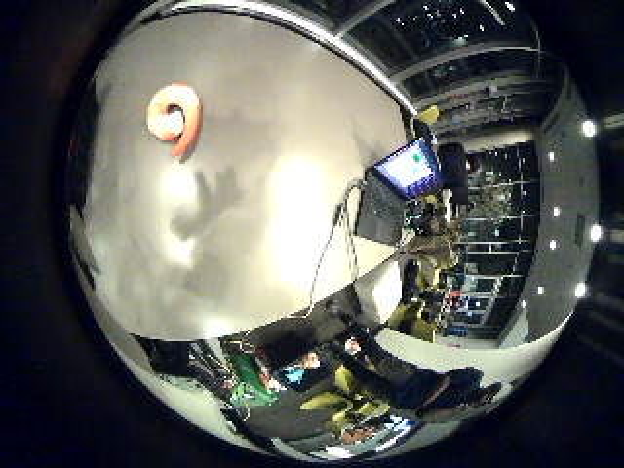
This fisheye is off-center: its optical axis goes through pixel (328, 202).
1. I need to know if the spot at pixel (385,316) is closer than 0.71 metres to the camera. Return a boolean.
False
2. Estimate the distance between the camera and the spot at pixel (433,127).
3.53 metres
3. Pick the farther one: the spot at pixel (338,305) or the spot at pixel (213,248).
The spot at pixel (338,305)
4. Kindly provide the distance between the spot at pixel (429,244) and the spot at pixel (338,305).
1.06 metres
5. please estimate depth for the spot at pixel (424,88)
2.50 metres
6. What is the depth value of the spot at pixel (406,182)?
0.60 metres
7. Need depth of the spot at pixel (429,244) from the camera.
1.24 metres
